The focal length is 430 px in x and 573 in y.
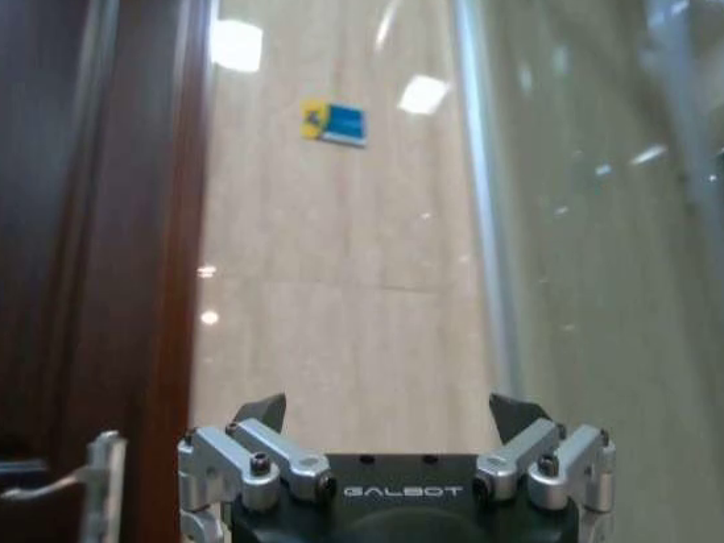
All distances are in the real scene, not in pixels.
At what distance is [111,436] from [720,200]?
783 millimetres

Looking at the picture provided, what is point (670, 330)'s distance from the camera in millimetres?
480

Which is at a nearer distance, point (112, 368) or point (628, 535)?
point (628, 535)

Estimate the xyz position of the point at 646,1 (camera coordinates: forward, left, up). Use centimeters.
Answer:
(54.8, -36.5, 25.9)

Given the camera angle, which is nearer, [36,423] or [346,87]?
[36,423]

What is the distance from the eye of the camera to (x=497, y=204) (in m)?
0.780

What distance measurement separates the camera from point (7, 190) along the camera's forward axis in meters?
0.672

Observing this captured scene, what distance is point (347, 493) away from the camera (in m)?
0.127

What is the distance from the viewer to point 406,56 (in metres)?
0.858

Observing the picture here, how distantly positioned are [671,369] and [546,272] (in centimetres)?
21.3

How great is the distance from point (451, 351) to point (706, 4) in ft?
1.531

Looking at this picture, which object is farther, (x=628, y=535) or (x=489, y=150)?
(x=489, y=150)

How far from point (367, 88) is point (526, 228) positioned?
343mm

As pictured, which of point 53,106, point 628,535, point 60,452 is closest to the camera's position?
point 628,535

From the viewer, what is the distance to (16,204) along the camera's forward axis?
67.0 cm

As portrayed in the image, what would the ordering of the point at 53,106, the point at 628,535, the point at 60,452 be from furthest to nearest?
the point at 53,106 → the point at 60,452 → the point at 628,535

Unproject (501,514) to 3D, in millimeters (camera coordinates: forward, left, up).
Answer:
(122, -39, -51)

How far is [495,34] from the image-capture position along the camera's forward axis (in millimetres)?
874

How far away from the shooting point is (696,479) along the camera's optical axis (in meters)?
0.438

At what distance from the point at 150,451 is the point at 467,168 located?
634mm

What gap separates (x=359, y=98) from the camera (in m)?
0.793

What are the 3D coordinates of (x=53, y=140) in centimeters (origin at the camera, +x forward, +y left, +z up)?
(70.4, 50.0, 16.0)

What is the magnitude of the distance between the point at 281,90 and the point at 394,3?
30.5 cm
